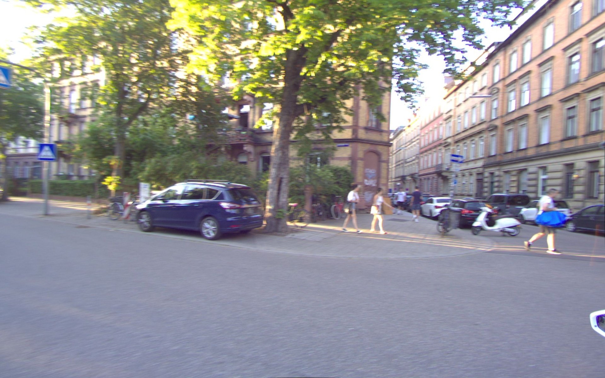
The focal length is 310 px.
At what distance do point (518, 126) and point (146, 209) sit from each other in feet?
96.5

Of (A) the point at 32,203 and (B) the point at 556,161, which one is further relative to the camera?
(B) the point at 556,161

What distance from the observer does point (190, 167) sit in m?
16.5

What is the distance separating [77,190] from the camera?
2121 centimetres

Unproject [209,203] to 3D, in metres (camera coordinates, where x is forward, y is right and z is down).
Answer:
(9.06, -2.77, 0.34)

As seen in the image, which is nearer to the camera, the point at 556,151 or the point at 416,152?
the point at 556,151

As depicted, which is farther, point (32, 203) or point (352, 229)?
point (32, 203)

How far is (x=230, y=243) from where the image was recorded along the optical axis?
8559mm

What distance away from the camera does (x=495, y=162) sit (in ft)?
97.3

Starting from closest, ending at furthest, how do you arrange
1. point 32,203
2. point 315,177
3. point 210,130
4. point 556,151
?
point 315,177, point 210,130, point 32,203, point 556,151

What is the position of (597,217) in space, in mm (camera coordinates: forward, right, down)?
(14198, 13420, 1170)

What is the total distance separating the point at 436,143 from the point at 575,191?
96.0 feet

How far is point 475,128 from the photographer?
34165 millimetres

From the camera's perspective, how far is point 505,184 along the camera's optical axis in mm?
28653

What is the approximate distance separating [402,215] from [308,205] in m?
7.37

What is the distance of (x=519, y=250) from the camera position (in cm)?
879

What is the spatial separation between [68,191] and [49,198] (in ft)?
3.87

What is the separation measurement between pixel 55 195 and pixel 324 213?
20462mm

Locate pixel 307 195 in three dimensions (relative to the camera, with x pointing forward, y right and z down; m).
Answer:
(13.47, 0.13, 0.18)

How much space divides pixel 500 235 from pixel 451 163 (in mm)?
3310

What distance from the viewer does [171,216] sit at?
9.63 meters

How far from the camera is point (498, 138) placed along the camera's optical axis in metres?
29.6

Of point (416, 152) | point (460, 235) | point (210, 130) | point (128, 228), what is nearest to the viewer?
point (128, 228)
